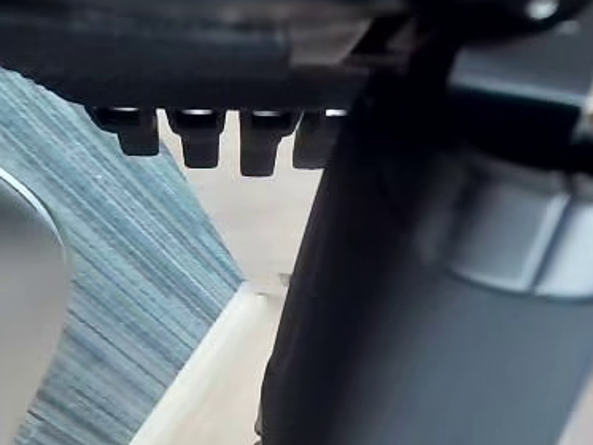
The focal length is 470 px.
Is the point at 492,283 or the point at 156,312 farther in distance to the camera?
the point at 156,312

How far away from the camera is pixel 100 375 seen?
22.73 inches

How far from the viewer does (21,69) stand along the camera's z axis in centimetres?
6.1

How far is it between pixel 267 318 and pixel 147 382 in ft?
0.616

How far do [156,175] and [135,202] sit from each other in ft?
0.158

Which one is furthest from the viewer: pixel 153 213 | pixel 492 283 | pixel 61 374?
pixel 153 213

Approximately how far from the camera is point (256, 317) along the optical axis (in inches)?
26.41

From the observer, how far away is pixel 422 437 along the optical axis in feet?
0.174

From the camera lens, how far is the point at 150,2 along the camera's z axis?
0.152ft

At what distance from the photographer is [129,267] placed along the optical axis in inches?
23.69

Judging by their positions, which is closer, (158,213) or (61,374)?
(61,374)

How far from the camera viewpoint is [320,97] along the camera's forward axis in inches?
2.88

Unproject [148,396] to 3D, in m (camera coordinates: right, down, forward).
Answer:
(-0.202, 0.236, 0.621)

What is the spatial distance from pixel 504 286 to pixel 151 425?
25.58 inches

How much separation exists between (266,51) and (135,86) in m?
0.024

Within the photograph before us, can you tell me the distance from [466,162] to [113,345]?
0.621 metres

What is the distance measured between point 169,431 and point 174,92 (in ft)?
1.978

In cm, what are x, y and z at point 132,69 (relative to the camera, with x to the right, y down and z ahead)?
(-2.1, -2.0, 5.9)

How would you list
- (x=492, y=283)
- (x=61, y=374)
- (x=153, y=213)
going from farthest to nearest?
(x=153, y=213)
(x=61, y=374)
(x=492, y=283)

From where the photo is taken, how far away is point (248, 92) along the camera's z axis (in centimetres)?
7.1

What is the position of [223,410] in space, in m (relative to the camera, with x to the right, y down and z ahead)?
(-0.100, 0.253, 0.629)

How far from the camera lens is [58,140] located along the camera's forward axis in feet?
1.775

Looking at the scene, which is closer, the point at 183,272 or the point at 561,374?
the point at 561,374
